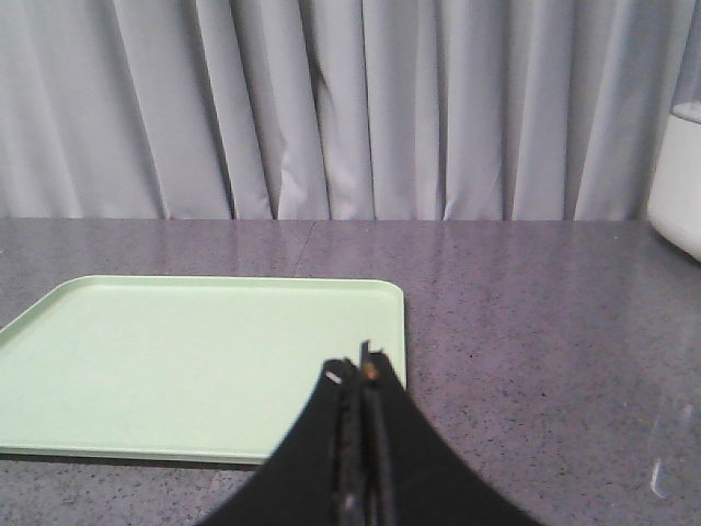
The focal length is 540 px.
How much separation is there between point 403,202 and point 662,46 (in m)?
0.384

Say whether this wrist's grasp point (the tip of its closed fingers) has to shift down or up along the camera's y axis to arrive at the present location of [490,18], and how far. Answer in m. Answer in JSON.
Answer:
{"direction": "up", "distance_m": 0.325}

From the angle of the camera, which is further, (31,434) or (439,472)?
(31,434)

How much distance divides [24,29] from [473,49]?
2.029 feet

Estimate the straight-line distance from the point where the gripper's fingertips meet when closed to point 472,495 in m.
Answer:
0.052

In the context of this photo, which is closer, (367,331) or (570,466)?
(570,466)

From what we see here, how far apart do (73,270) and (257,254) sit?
225 mm

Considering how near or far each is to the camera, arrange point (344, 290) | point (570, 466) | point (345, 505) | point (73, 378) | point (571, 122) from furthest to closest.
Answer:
1. point (571, 122)
2. point (344, 290)
3. point (73, 378)
4. point (570, 466)
5. point (345, 505)

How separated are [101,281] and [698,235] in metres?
0.665

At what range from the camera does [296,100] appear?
2.536 feet

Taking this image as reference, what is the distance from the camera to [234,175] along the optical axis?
824mm

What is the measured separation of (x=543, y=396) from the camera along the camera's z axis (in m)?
0.423

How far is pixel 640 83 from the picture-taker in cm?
71.0

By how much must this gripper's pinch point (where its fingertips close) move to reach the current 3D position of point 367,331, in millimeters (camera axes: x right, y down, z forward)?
(16, 45, 396)

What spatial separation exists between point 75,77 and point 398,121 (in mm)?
468

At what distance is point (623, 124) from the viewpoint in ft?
2.404

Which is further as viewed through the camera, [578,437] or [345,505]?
[578,437]

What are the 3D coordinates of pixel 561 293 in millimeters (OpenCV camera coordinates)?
(230, 46, 582)

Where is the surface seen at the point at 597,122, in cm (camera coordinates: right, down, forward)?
(33.2, -17.0, 72.0)

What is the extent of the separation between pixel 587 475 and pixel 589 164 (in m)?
0.513

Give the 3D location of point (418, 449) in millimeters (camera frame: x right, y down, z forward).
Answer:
(10, 28, 77)

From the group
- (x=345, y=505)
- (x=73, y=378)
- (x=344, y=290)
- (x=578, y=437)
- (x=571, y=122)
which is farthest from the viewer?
(x=571, y=122)

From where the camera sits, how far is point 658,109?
28.36 inches

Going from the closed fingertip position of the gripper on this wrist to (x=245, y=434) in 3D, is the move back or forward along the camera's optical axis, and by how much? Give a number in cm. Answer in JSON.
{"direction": "forward", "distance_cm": 27.2}

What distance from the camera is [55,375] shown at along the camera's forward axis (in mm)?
462

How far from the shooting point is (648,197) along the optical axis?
27.59 inches

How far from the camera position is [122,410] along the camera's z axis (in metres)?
0.416
